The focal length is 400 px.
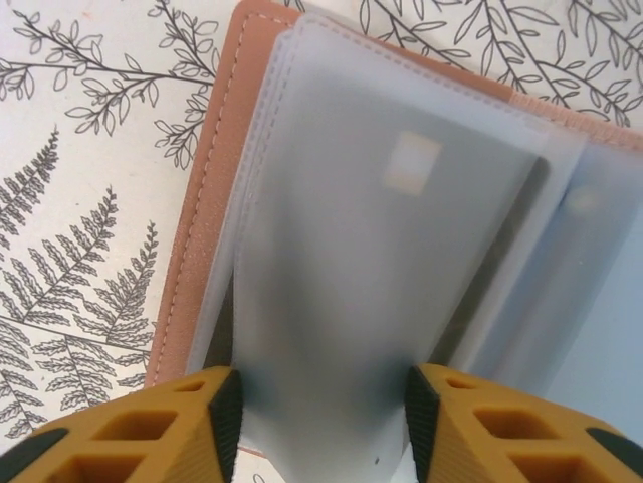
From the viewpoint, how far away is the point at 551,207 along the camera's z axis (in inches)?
3.11

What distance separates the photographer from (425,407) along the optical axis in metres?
0.082

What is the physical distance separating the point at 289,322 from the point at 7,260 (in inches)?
3.03

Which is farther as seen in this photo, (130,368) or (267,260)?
(130,368)

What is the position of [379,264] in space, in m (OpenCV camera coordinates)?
(0.011, 0.005, 0.080)

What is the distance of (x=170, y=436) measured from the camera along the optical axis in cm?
6.2

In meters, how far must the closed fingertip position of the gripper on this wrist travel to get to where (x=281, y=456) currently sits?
0.021

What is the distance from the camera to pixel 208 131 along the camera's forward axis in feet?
0.292

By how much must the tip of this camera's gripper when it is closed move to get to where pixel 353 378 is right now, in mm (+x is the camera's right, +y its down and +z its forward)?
(6, -4, -7)

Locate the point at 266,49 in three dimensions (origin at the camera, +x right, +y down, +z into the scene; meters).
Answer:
(-0.012, -0.040, 0.084)

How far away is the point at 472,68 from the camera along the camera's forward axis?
0.083 meters

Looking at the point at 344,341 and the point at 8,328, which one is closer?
the point at 344,341

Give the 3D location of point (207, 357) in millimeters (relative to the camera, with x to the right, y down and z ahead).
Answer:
(-28, 29, 98)

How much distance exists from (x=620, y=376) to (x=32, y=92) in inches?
5.92

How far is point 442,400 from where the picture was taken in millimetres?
73

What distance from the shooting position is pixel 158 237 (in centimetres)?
9.6

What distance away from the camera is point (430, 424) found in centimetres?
8.0

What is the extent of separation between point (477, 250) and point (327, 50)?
1.92 inches

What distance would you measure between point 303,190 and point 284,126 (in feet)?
0.043

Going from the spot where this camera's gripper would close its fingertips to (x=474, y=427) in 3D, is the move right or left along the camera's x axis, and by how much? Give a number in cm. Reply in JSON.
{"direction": "right", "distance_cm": 2.4}

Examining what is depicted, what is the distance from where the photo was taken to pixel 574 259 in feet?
0.276

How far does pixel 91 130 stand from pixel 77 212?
0.067 feet

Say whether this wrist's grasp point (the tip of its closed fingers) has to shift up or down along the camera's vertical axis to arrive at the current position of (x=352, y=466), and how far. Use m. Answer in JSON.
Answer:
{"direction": "down", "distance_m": 0.019}

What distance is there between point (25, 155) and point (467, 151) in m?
0.101
